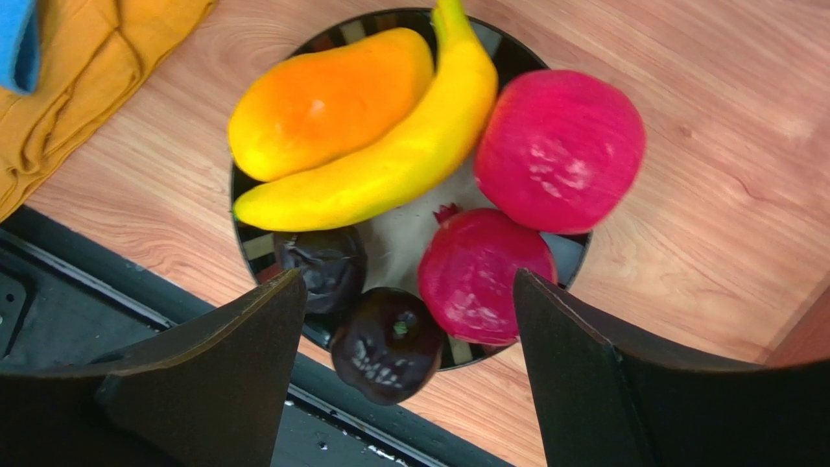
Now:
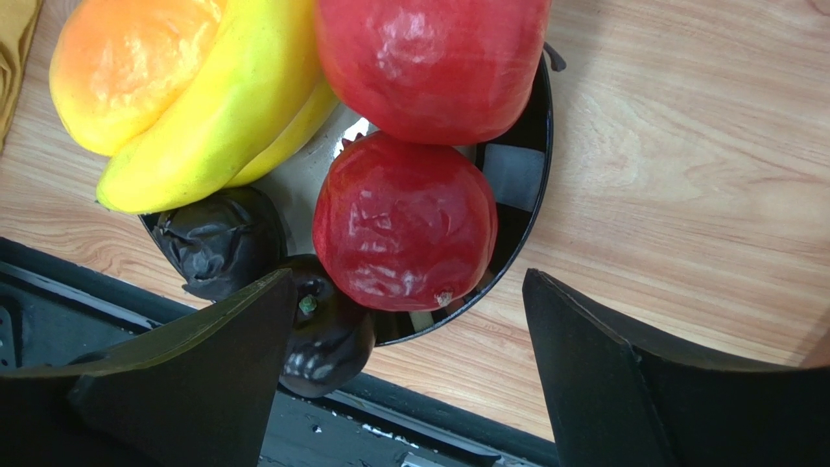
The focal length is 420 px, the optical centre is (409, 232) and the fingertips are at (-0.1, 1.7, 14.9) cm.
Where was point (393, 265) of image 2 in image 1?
[491, 308]
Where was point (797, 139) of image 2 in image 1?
[729, 268]
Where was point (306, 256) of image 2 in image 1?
[393, 289]
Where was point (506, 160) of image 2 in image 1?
[556, 246]
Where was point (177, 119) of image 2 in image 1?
[355, 170]
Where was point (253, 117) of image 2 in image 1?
[420, 181]
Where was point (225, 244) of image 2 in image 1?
[338, 269]
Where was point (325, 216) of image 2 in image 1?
[442, 263]
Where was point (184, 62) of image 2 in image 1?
[361, 128]
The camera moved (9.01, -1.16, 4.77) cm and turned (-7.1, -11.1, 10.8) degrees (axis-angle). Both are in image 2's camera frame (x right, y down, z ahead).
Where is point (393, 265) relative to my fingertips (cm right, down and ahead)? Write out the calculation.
In image 1: (491, 308)
Lens distortion: small
Corrected for the turn = (491, 308) rotated by (7.1, 11.1, -10.8) degrees = (587, 233)
Shift in x = 587 − 393 = 194 px
Pixels from centre = 587 − 409 = 178 px
Depth = (focal length × move right − pixels from centre × move ahead) / shift = (420 × 9.01 − 178 × 4.77) / 194 = (3784.2 − 849.06) / 194 = 2935.14 / 194 = 15.1 cm
Right of the camera = (x − centre x) × depth / focal length = (393 − 409) × 15.1 / 420 = -0.6 cm
Down from the camera = (y − centre y) × depth / focal length = (265 − 232) × 15.1 / 420 = 1.2 cm
From the fingertips = (right, down, depth) − fingertips = (-0.6, 1.2, 15.1) − (-0.1, 1.7, 14.9) = (-0.5, -0.5, 0.2) cm
If I closed now, would that point be between the fingertips? yes
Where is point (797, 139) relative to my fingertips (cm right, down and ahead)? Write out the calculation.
In image 1: (729, 268)
Lens distortion: small
Corrected for the turn = (729, 268) rotated by (7.1, 11.1, -10.8) degrees = (881, 136)
Shift in x = 881 − 797 = 84 px
Pixels from centre = 881 − 409 = 472 px
Depth = (focal length × move right − pixels from centre × move ahead) / shift = (420 × 9.01 − 472 × 4.77) / 84 = (3784.2 − 2251.44) / 84 = 1532.76 / 84 = 18.2 cm
Right of the camera ≈ 17.0 cm
Down from the camera ≈ -4.1 cm
From the fingertips = (right, down, depth) − fingertips = (17.0, -4.1, 18.2) − (-0.1, 1.7, 14.9) = (17.1, -5.8, 3.3) cm
If I closed now, would that point be between the fingertips? no
